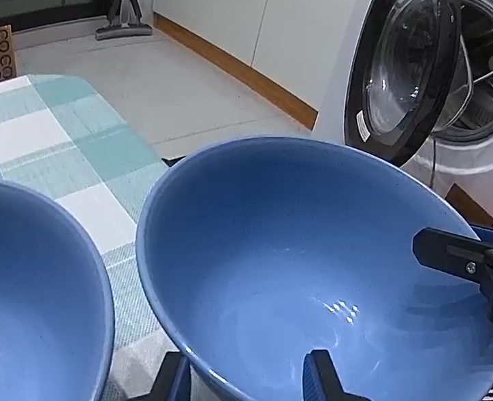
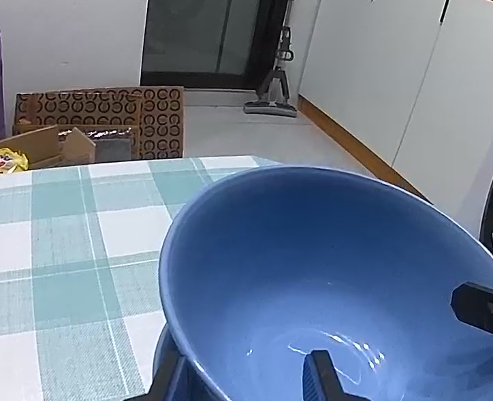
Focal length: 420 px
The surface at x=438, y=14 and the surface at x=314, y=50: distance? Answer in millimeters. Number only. 801
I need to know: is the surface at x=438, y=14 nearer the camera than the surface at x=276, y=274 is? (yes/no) No
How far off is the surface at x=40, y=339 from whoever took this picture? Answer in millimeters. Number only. 284
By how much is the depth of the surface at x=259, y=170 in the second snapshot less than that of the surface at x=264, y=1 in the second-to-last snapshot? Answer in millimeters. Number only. 1120
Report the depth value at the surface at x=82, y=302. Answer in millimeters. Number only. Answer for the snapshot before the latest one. 161
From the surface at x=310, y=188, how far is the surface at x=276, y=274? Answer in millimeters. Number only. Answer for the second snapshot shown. 52
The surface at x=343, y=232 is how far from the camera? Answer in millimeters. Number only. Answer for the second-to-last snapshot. 243
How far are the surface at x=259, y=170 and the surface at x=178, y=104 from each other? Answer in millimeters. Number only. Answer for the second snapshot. 1060
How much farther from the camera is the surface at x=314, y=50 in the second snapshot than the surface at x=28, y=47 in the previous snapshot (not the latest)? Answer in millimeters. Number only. 383
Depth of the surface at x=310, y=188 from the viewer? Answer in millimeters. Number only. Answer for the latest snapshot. 235
